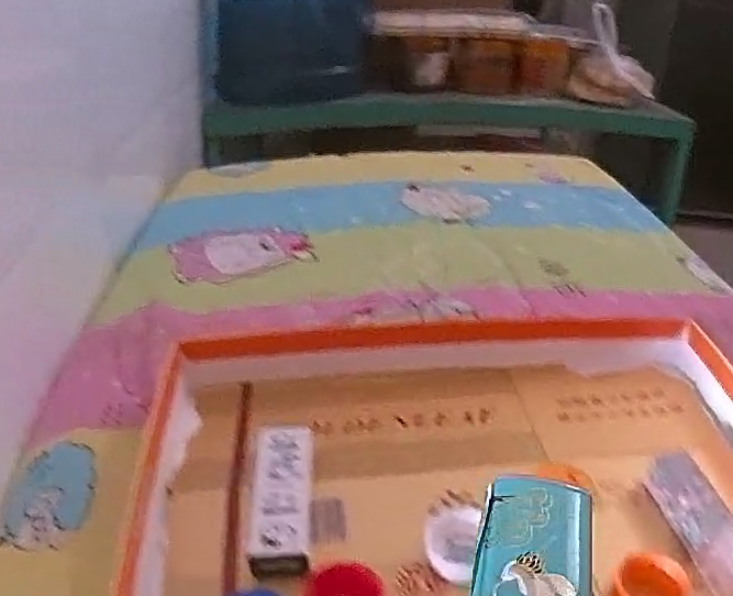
**Question:** Could you estimate how much farther the spot at pixel column 662, row 269 is from the camera than the spot at pixel column 706, row 509 (millimeters)?
**Answer:** 274

**Question:** Work out how far the spot at pixel column 133, row 312 is from the spot at pixel column 7, row 463. I need it in millimeters.
**Answer:** 163

**Question:** Give me the depth of the spot at pixel column 133, row 312. I need it in millimeters.
**Answer:** 474

**Question:** What's the straight distance from the spot at pixel column 653, row 556 over to the spot at pixel column 662, row 269 (millimeters)?
**Answer:** 341

**Question:** Work out how far the spot at pixel column 103, row 159 is from the camera's viewpoint. I need it in millimeters.
**Answer:** 557

